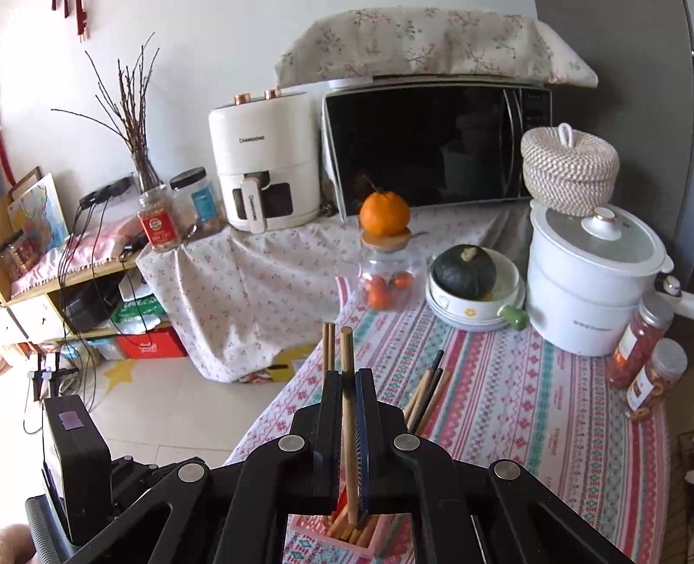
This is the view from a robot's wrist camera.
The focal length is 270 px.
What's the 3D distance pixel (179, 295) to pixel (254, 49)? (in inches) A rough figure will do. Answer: about 28 in
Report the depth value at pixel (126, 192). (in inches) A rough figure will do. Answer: about 35 in
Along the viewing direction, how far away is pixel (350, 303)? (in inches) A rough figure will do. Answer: about 24 in
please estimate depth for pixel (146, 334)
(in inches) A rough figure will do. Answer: about 36 in
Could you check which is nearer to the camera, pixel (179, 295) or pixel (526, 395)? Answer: pixel (526, 395)
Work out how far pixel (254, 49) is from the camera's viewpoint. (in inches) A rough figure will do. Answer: about 26 in
